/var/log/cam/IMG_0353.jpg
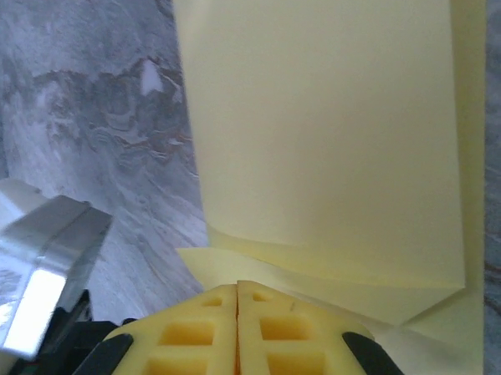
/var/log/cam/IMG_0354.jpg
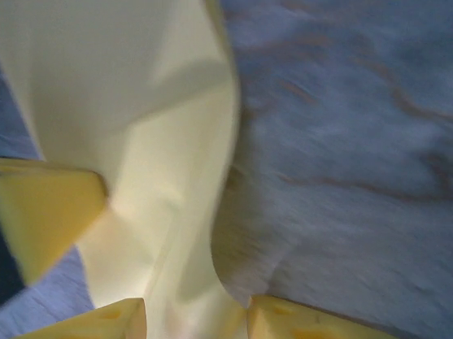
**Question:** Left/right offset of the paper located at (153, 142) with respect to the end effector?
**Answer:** 1.3 centimeters to the left

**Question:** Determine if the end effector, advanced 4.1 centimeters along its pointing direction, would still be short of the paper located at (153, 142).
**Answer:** No

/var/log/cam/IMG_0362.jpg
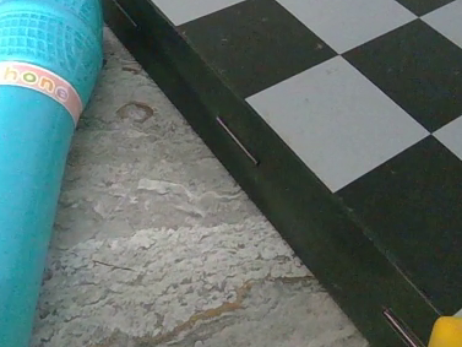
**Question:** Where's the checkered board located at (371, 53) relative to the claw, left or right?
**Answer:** Right

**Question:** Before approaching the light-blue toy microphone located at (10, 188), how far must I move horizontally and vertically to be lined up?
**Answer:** 5.0 centimeters to the left and 1.0 centimeters up

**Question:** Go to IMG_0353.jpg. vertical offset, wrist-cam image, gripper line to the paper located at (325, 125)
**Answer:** 4.4 centimeters up

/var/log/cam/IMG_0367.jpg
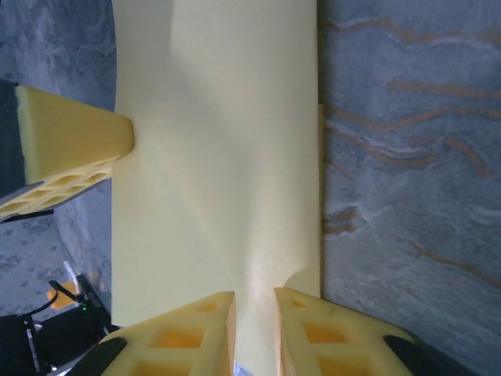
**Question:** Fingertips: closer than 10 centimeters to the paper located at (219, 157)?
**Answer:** Yes

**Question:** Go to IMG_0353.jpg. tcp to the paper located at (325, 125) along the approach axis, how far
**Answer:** About 2.5 centimeters

